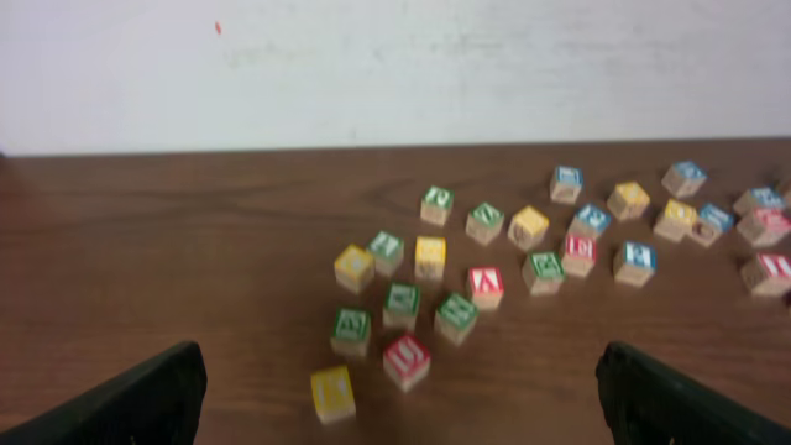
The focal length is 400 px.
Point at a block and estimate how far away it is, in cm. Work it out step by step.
Pixel: (330, 383)
Edges: (327, 370), (337, 419)
Size in the image = √((337 - 327)² + (419 - 370)²) = 50 px
True size ≈ 4.0 cm
Distance = focal length · true size / size in the image = 400 · 4.0 / 50 = 32.0 cm
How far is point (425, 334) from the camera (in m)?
0.384
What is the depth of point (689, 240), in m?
0.462
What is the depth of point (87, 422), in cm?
6.2
